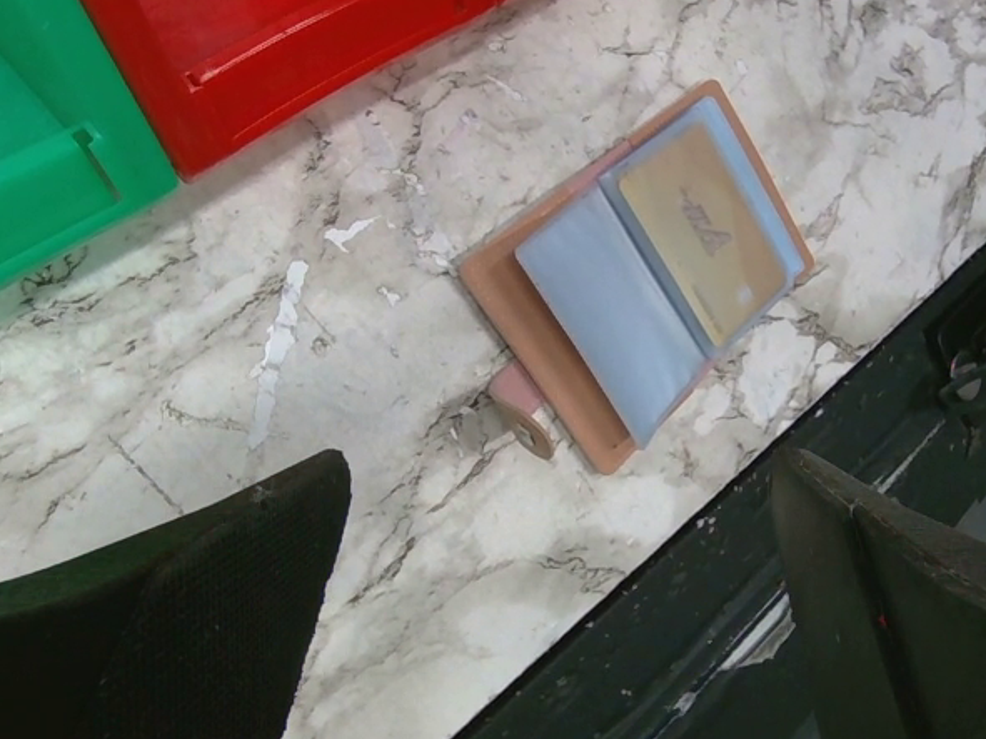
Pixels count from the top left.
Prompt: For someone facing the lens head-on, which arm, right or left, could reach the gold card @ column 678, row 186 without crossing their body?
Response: left

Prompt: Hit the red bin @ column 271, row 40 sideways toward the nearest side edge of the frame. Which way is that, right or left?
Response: left

